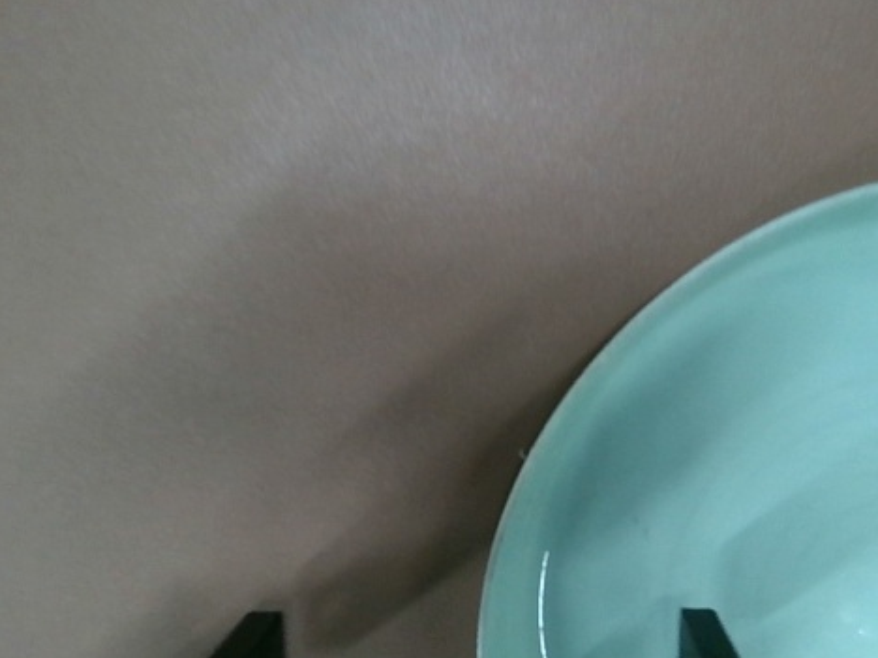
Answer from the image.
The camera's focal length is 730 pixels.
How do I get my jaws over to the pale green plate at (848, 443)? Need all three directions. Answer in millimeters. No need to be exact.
Right by 78 millimeters, up by 45 millimeters, back by 9 millimeters
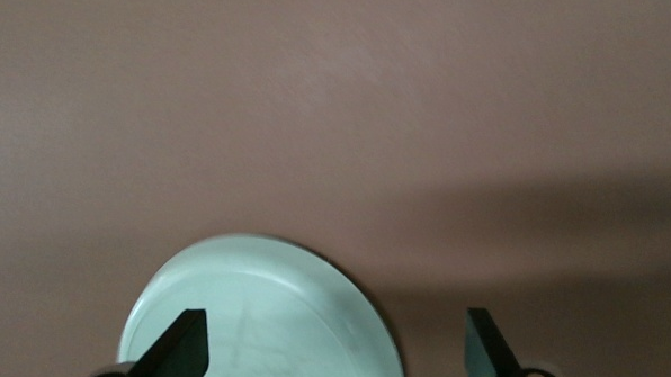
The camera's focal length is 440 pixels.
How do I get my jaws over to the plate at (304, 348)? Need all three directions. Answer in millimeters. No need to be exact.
Left by 23 millimeters, down by 54 millimeters, forward by 74 millimeters
